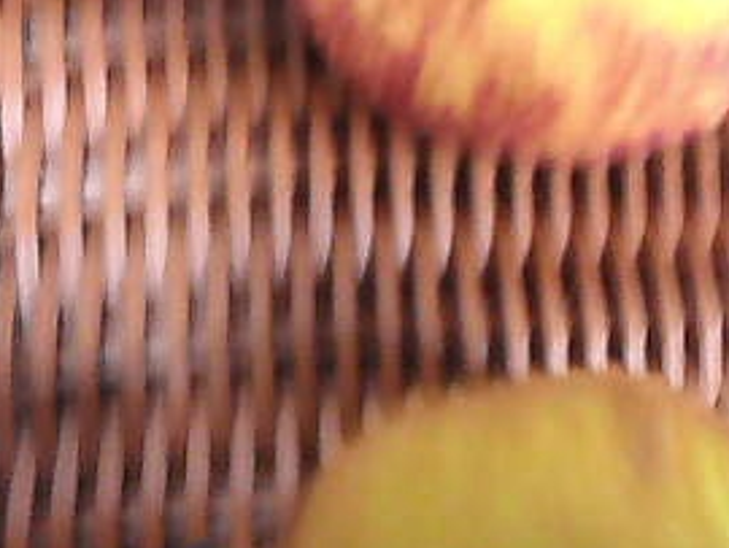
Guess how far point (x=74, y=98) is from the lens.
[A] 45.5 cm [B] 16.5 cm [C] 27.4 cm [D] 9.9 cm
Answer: B
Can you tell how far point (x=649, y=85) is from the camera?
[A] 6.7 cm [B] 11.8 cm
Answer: B
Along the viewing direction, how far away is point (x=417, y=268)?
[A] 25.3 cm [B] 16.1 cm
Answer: B
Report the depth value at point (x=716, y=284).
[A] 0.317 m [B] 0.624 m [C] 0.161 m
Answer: C
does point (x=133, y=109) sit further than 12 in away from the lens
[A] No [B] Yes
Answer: A
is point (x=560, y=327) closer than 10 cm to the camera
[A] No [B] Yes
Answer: A
